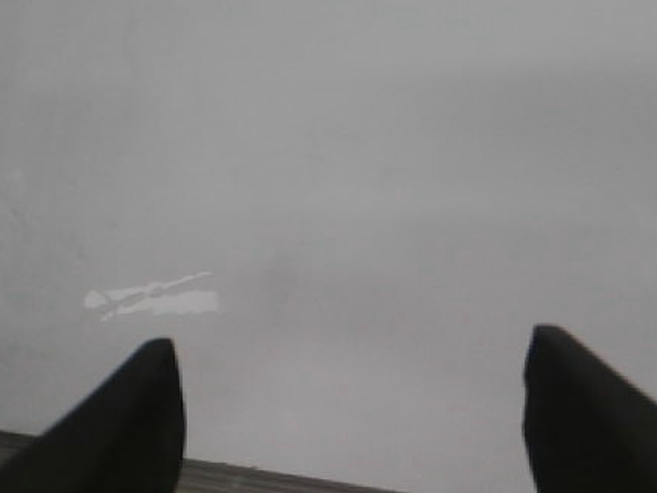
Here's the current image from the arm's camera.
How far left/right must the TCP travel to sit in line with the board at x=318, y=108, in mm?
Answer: 12 millimetres to the left to line up with the board at x=318, y=108.
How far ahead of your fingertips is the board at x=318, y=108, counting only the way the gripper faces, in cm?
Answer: 18 centimetres in the pointing direction.
